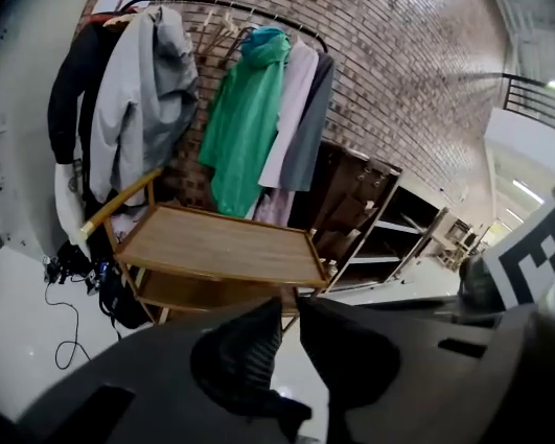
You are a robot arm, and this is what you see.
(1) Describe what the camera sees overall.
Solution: Several garments hang from a rail in front of a brick wall, with a low wooden two-level cart beneath them. Dark shelving stands to the right, and a black cable and some dark items lie on the pale floor at the left. Dark gripper parts fill the bottom of the view.
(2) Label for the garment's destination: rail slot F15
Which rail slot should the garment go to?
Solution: Slot F15
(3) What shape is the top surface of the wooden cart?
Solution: It is roughly rectangular.
(4) Please compute the straight-line distance between the low two-level cart near <220, 246> and the green garment near <246, 117>. In m, please.
Solution: 0.437 metres
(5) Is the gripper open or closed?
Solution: Slightly open
(6) Which is farther away in this picture, the low two-level cart near <220, 246> or point <389, 153>?
Solution: point <389, 153>
